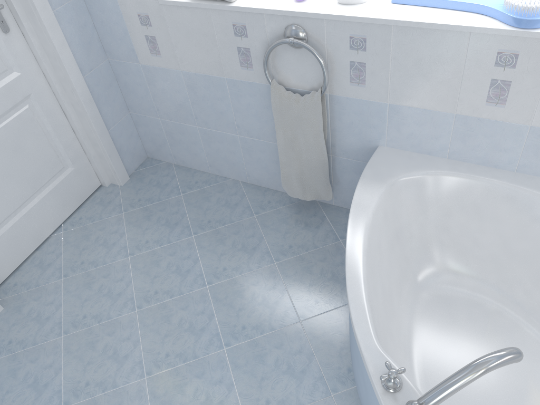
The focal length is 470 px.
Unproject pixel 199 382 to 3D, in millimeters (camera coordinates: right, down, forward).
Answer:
(-277, 706, 1838)

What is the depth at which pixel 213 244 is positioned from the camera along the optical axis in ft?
7.65

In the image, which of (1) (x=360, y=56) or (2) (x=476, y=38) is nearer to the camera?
(2) (x=476, y=38)

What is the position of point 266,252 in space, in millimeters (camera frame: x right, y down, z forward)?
(-17, 240, 2253)

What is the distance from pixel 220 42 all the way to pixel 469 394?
1687mm

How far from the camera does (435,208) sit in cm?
191

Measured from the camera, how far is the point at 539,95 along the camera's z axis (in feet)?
5.12

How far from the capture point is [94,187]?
107 inches

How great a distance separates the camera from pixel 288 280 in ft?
6.97

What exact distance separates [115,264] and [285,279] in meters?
0.86

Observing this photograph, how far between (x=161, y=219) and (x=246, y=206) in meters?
0.46

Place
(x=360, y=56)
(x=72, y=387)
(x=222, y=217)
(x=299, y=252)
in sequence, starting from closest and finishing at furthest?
(x=360, y=56) < (x=72, y=387) < (x=299, y=252) < (x=222, y=217)

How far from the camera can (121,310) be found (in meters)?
2.12

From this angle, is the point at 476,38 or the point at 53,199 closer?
the point at 476,38

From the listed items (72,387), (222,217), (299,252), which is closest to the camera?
(72,387)

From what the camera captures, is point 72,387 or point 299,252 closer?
point 72,387

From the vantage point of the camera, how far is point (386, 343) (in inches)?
65.7

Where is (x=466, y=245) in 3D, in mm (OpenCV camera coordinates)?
(809, 177, 1921)

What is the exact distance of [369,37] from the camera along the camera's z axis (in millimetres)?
1691

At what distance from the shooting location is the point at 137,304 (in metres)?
2.13

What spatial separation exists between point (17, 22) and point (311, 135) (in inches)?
54.9

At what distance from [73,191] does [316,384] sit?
66.2 inches

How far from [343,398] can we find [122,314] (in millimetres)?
1035
